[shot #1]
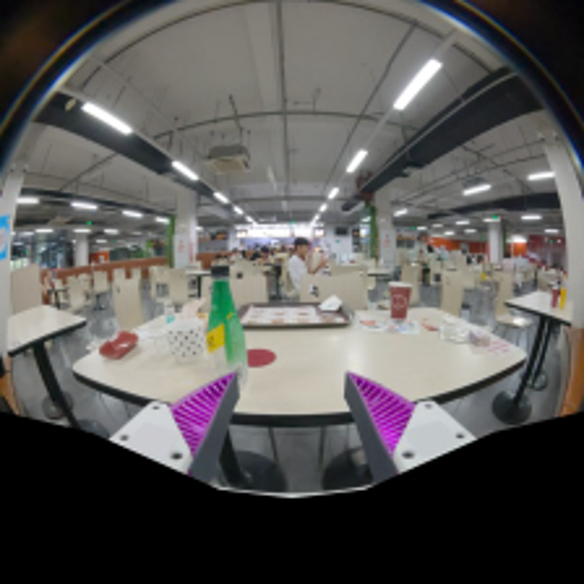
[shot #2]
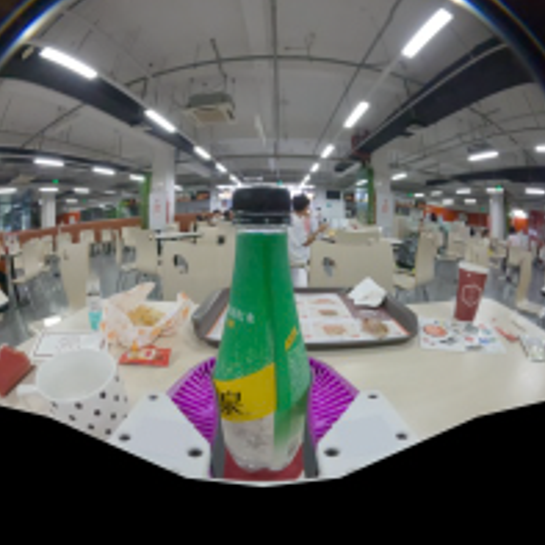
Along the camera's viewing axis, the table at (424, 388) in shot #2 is 9.5 in out.
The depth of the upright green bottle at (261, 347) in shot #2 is 3.8 in.
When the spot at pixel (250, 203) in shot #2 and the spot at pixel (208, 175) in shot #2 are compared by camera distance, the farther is the spot at pixel (208, 175) in shot #2.
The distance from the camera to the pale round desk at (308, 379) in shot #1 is 15.3 in.
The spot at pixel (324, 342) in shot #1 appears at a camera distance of 22.3 in.
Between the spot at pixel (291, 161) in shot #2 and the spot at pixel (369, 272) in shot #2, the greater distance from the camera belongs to the spot at pixel (291, 161) in shot #2.
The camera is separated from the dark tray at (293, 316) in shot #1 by 31.1 in.
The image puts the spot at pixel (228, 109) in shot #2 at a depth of 134.4 in.
